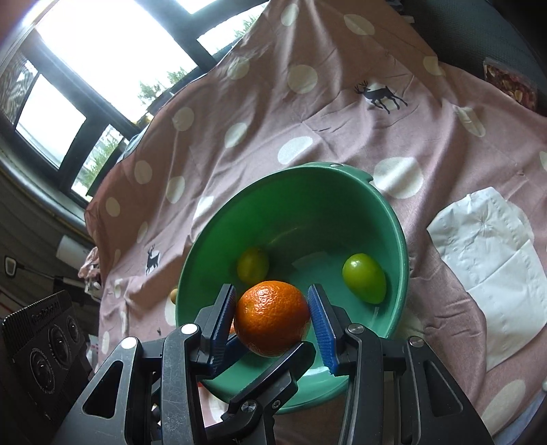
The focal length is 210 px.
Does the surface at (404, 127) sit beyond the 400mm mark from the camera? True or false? false
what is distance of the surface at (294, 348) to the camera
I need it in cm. 9.3cm
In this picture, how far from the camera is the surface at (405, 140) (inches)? 9.0in
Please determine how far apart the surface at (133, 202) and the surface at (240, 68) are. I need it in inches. 19.3in
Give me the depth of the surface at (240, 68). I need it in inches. 15.4in
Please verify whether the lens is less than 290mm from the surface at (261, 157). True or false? false
